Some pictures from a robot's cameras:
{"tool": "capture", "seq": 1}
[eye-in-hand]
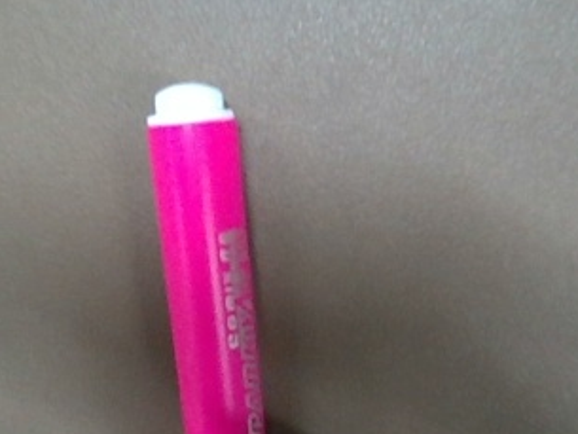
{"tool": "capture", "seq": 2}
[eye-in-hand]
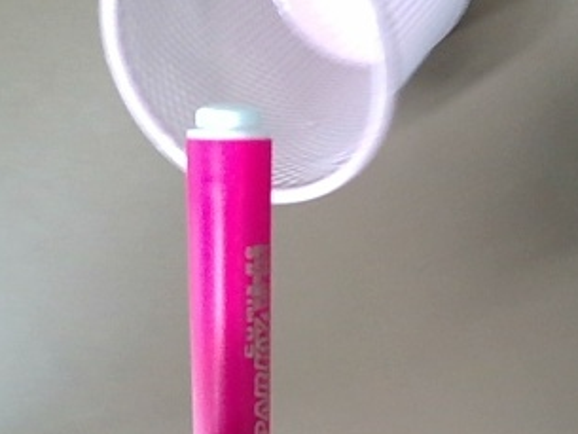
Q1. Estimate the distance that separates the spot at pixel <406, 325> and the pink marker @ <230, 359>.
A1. 24 centimeters

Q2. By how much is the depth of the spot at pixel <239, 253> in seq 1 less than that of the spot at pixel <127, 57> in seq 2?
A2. 9 centimeters

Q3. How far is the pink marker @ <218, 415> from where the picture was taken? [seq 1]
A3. 13 centimeters

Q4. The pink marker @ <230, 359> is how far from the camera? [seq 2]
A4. 13 centimeters

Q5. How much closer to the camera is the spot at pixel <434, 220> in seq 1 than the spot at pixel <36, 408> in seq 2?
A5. 46 centimeters

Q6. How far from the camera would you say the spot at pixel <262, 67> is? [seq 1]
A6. 13 centimeters

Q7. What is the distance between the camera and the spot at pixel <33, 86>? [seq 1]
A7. 13 centimeters

